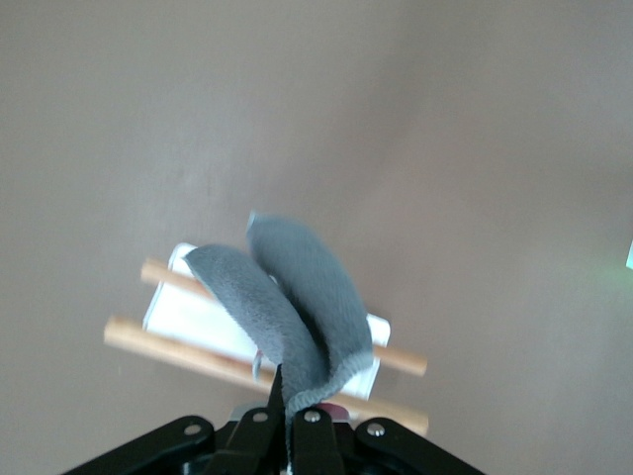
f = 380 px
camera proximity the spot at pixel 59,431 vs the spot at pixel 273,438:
spot at pixel 273,438
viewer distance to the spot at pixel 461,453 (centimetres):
42.8
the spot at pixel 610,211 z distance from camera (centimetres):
49.8
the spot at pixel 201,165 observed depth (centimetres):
39.1
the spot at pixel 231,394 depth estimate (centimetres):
38.1
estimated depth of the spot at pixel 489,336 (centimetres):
44.7
